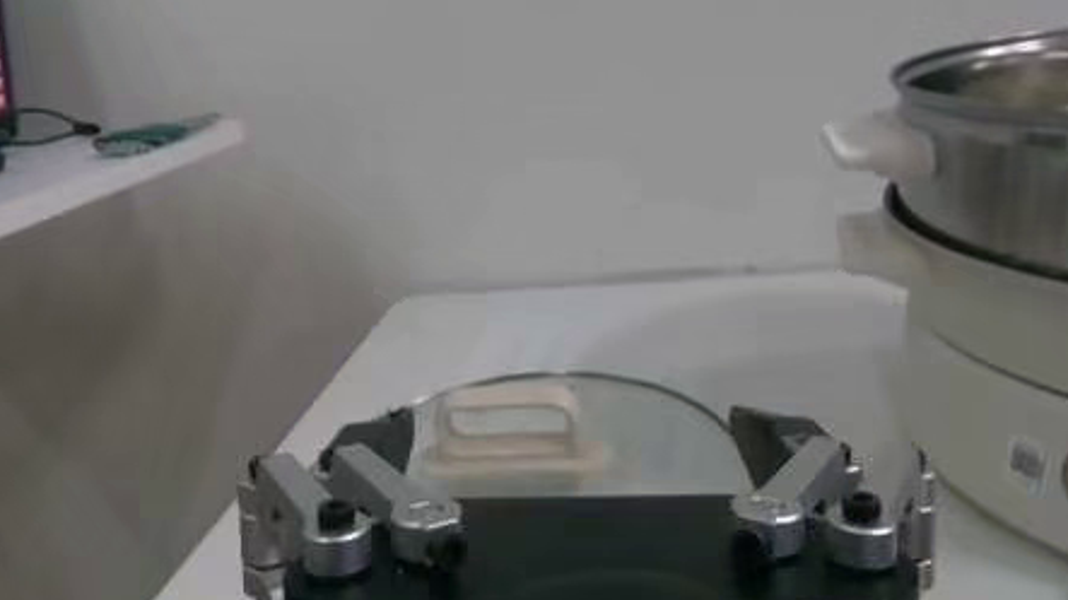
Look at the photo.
How much is the width of the handle @ column 871, row 143 in centimeters? ~5.2 centimetres
What distance is the handle @ column 871, row 143 from the camera at in centimeters? ~39.4 centimetres
